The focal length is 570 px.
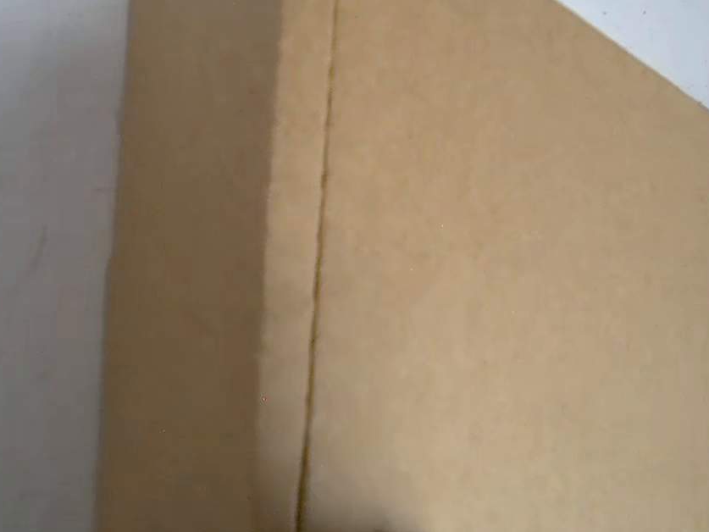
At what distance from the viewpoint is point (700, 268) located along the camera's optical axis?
0.179 m

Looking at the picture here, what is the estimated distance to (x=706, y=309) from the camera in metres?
0.184

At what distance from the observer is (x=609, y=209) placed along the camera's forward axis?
0.444ft

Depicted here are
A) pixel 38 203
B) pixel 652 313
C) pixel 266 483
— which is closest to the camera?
pixel 266 483

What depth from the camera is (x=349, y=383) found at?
8.0 centimetres

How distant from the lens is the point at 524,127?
0.357 feet

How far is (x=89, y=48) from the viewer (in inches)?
3.80

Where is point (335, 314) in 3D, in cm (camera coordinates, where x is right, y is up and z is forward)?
(-0.3, -0.6, 7.7)

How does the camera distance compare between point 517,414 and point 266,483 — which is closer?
point 266,483

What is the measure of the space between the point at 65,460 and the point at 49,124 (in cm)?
5.7

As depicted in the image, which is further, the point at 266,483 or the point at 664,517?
the point at 664,517

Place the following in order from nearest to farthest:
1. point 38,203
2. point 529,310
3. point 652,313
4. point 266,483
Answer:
point 266,483 < point 38,203 < point 529,310 < point 652,313

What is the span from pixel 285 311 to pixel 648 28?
0.293m

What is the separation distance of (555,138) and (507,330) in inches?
1.45

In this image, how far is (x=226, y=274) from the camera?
0.075 meters

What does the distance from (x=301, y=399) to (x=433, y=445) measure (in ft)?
0.096

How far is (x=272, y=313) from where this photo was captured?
7.0cm

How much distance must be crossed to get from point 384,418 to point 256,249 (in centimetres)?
3.2

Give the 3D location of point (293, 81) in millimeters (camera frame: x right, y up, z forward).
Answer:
(-8, 21, 71)

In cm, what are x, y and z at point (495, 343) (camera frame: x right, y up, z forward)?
(2.4, -1.3, 10.5)

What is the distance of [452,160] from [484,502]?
56 millimetres

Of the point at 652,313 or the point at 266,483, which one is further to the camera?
the point at 652,313

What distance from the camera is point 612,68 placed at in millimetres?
134
